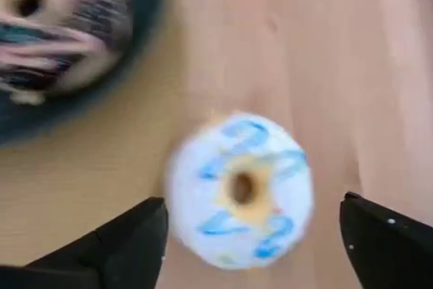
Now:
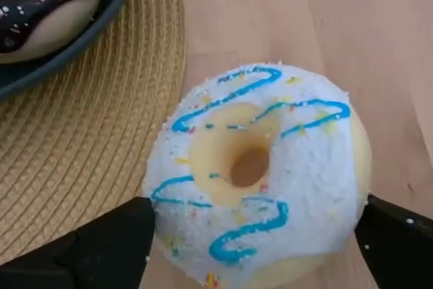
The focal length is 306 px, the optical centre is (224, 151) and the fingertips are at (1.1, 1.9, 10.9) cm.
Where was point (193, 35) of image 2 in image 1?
[190, 79]
